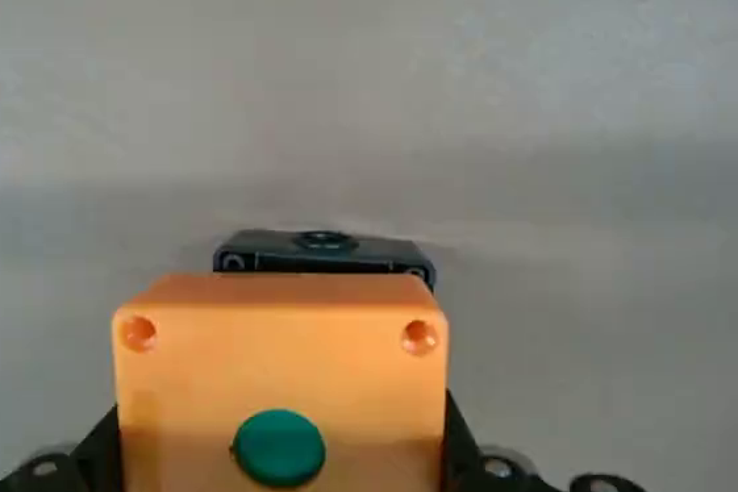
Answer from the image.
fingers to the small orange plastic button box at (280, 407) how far 4.3 centimeters.
